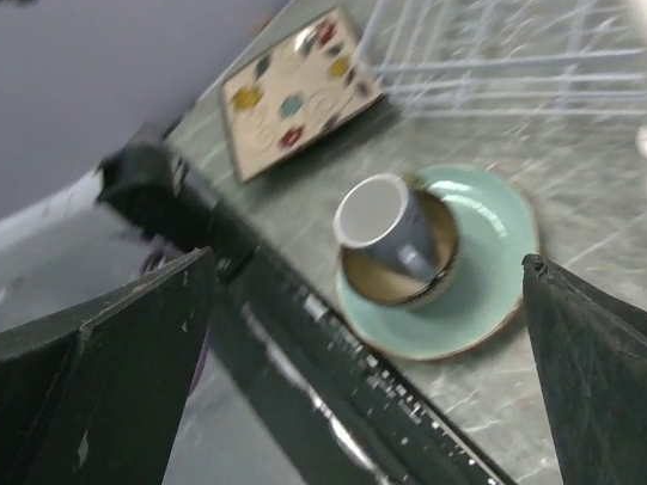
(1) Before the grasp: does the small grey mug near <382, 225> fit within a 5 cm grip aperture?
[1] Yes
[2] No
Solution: [2]
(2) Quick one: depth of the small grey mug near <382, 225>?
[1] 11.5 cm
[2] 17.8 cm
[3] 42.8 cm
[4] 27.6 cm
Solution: [3]
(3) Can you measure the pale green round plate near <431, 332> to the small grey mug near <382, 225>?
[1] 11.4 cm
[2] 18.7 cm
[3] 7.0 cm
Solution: [1]
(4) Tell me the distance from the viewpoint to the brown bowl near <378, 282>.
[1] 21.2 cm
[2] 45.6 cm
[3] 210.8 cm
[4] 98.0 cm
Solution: [2]
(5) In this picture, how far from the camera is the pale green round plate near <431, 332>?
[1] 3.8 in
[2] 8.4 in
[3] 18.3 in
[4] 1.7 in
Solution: [3]
